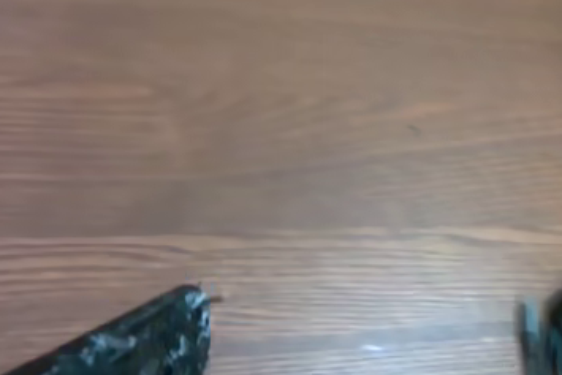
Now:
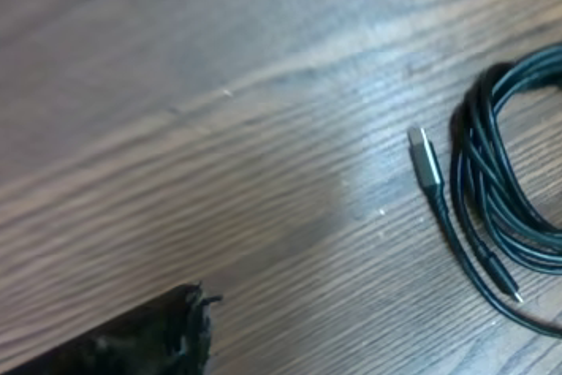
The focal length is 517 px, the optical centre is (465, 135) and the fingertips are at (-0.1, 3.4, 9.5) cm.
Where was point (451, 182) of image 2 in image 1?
[542, 344]
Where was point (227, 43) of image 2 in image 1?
[434, 207]
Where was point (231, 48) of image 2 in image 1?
[435, 210]
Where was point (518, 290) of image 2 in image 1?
out of view
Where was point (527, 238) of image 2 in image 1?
out of view
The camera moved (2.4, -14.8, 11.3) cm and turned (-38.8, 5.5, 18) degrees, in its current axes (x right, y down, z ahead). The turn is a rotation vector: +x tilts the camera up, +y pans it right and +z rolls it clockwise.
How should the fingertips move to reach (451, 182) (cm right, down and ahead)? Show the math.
Same point in image 1: (542, 344)
Lens distortion: small
Without the rotation = (542, 344) rotated by (38.8, -5.5, -18) degrees = (493, -41)
Shift in y = -41 - 182 = -223 px
Pixels from centre = -41 - 135 = -176 px
Depth = (focal length * move down - pixels from centre * move ahead) / shift = (517 * (-14.8) - (-176) * 11.3) / (-223) = (-7651.6 - (-1988.8)) / (-223) = -5662.8 / (-223) = 25.4 cm
Right of the camera = (x - centre x) * depth / focal length = (451 - 465) * 25.4 / 517 = -0.7 cm
Down from the camera = (y - centre y) * depth / focal length = (182 - 135) * 25.4 / 517 = 2.3 cm
From the fingertips = (right, down, depth) - fingertips = (-0.7, 2.3, 25.4) - (-0.1, 3.4, 9.5) = (-0.6, -1.1, 15.9) cm
Would closing now pinch that exact spot? no
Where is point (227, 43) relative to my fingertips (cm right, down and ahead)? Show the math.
Same point in image 1: (434, 207)
Lens distortion: small
Without the rotation = (434, 207) rotated by (38.8, -5.5, -18) degrees = (339, -151)
Shift in y = -151 - 43 = -194 px
Pixels from centre = -151 - 135 = -286 px
Depth = (focal length * move down - pixels from centre * move ahead) / shift = (517 * (-14.8) - (-286) * 11.3) / (-194) = (-7651.6 - (-3231.8)) / (-194) = -4419.8 / (-194) = 22.8 cm
Right of the camera = (x - centre x) * depth / focal length = (227 - 465) * 22.8 / 517 = -10.5 cm
Down from the camera = (y - centre y) * depth / focal length = (43 - 135) * 22.8 / 517 = -4.1 cm
From the fingertips = (right, down, depth) - fingertips = (-10.5, -4.1, 22.8) - (-0.1, 3.4, 9.5) = (-10.4, -7.5, 13.3) cm
Would closing now pinch that exact spot? no
